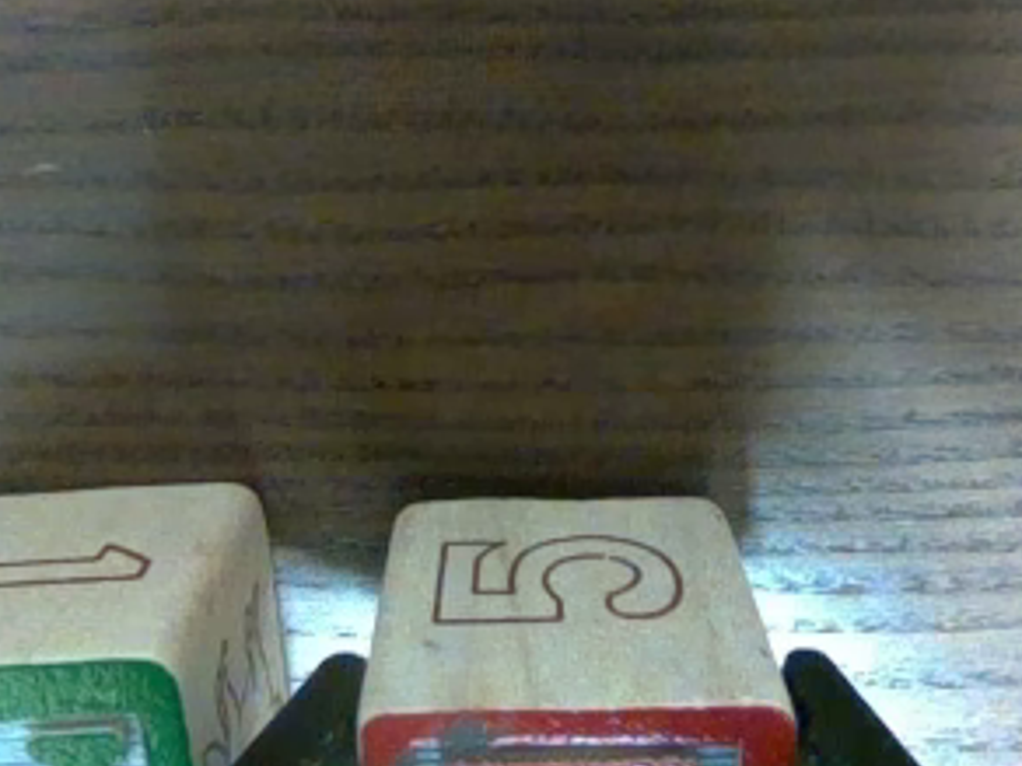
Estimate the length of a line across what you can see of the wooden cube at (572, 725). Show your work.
True size: about 2.9 cm
Edges: (362, 725), (792, 725)
Apparent size = 792 - 362 = 430 px
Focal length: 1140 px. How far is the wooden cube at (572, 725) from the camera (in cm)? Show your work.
Depth = focal length * true size / apparent size = 1140 * 2.9 / 430 = 7.7 cm
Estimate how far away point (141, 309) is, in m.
0.102
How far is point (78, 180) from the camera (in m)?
0.099
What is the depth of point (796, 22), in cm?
9.7
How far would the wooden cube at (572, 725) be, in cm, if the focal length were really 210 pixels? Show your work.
Depth = focal length * true size / apparent size = 210 * 2.9 / 430 = 1.4 cm
